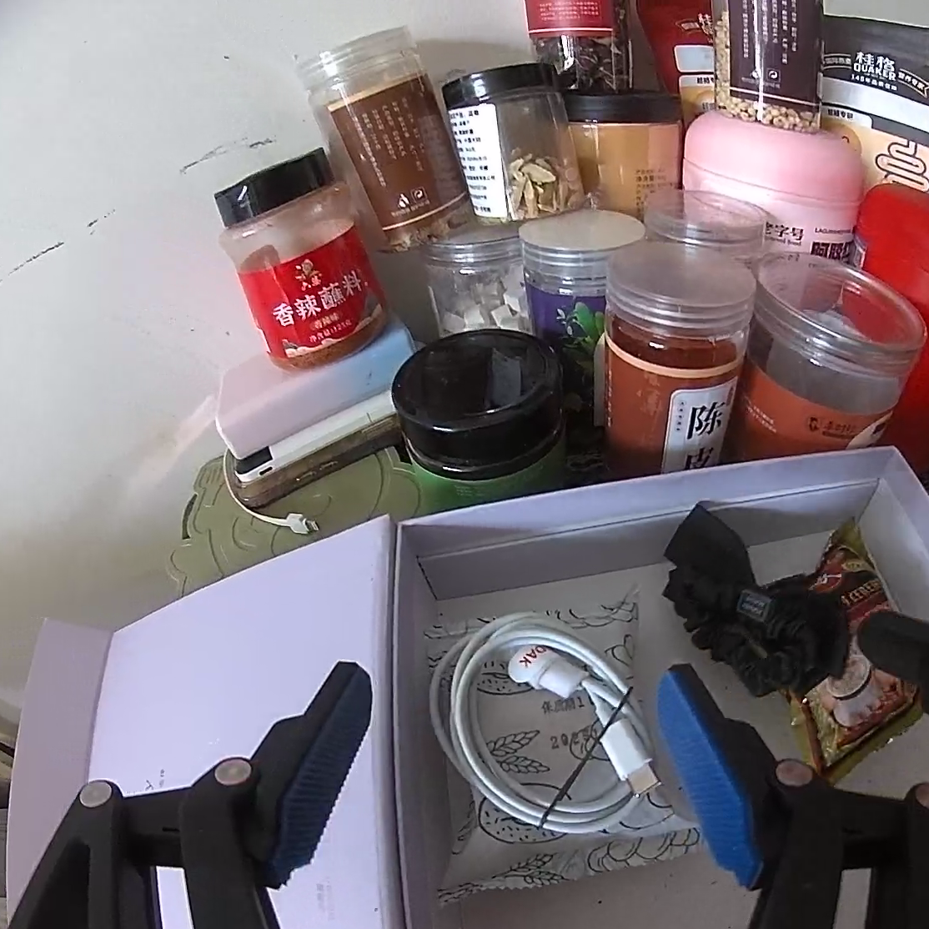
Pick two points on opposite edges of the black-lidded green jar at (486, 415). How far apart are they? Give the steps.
Actual size ≈ 6.5 cm
Edge pixels: (402, 430), (561, 402)
Size in the image = sqrt((561 - 402)^2 + (430 - 402)^2) = 161 px
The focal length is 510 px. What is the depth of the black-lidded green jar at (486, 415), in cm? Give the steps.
Distance from the camera = focal length * actual size / size in the image = 510 * 6.5 / 161 = 20.6 cm
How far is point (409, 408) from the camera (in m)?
0.199
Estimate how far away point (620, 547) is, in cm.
21.5
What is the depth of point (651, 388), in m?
0.189
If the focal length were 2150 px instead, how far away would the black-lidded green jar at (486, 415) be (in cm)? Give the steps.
Distance from the camera = focal length * actual size / size in the image = 2150 * 6.5 / 161 = 86.8 cm
